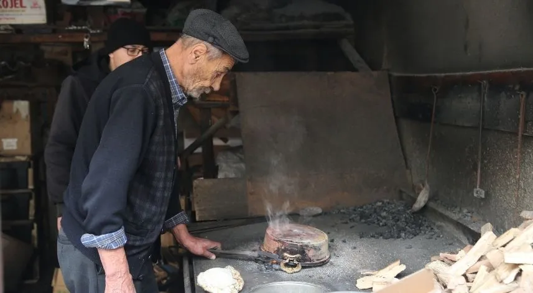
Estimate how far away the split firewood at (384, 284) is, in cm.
230.7
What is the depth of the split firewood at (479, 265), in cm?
206.1
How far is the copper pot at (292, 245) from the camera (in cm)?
263.5
